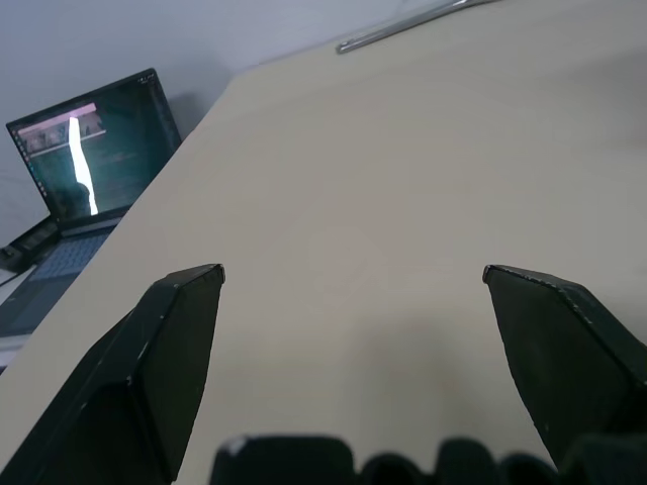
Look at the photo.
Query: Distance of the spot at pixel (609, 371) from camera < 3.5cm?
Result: Nope
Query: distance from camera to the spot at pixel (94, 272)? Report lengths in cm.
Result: About 29.9cm
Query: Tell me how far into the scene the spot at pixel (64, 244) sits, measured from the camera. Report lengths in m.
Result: About 0.789m
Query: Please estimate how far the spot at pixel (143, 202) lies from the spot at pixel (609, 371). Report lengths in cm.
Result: About 39.3cm
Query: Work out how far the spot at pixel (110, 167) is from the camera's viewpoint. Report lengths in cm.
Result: About 78.6cm
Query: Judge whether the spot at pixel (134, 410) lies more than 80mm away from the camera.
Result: Nope
